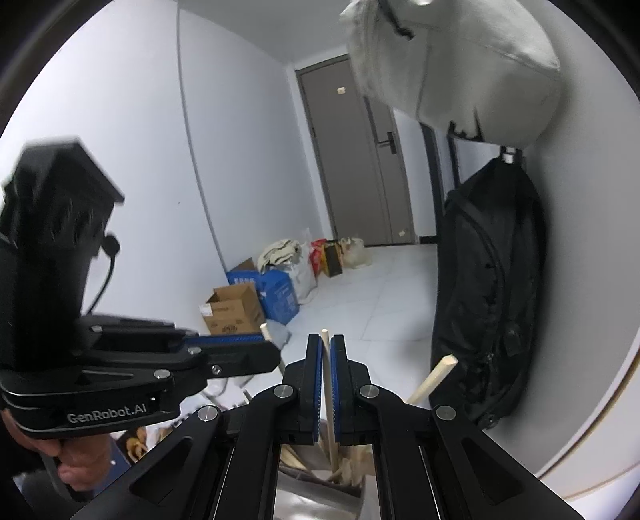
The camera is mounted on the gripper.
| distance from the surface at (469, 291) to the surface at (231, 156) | 1.59 m |
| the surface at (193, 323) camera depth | 1.11 m |
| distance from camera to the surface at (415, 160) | 1.93 m |
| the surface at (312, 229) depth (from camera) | 2.35 m |
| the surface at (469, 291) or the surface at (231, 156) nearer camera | the surface at (469, 291) |
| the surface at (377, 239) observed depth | 2.43 m |
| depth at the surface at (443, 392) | 0.34 m |
